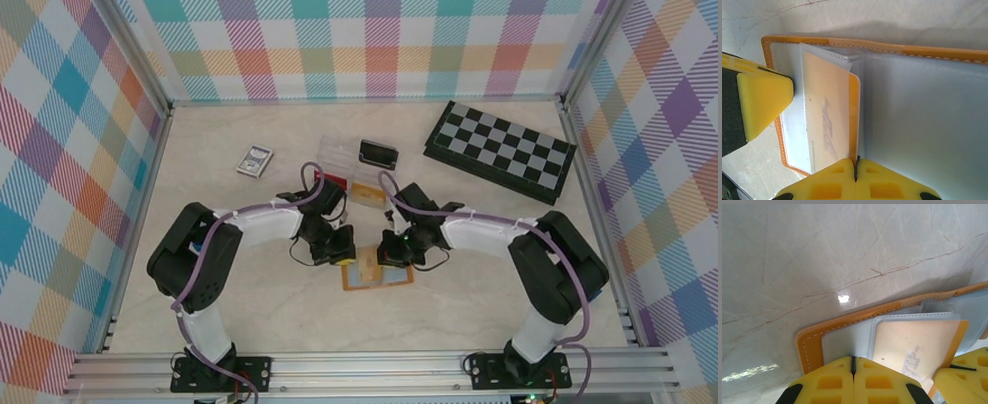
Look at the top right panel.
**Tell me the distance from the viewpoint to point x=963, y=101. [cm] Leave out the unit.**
7.5

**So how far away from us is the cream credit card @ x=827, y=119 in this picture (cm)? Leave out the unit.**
11.0

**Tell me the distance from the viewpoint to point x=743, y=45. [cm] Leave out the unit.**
15.3

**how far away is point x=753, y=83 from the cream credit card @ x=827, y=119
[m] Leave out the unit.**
0.041

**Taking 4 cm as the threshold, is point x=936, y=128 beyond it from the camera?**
Yes

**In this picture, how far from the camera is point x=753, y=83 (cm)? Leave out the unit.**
9.4

